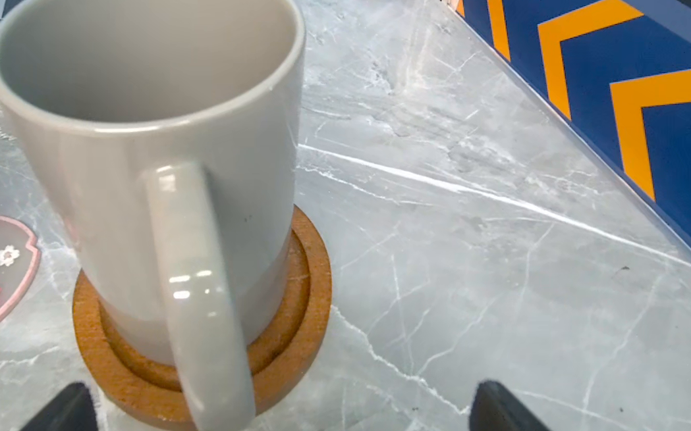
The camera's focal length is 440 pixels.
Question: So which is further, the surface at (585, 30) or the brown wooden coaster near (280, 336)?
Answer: surface at (585, 30)

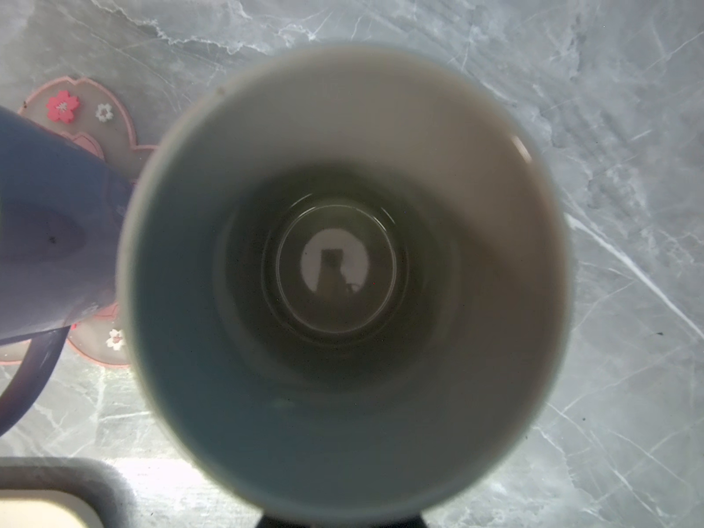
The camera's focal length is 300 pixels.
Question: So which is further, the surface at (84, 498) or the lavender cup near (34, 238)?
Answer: surface at (84, 498)

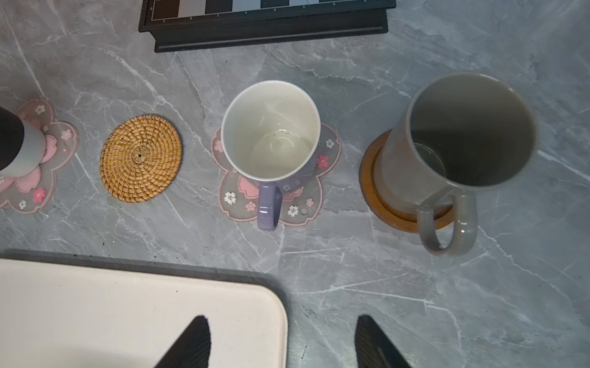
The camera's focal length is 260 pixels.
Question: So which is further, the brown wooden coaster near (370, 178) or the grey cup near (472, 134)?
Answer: brown wooden coaster

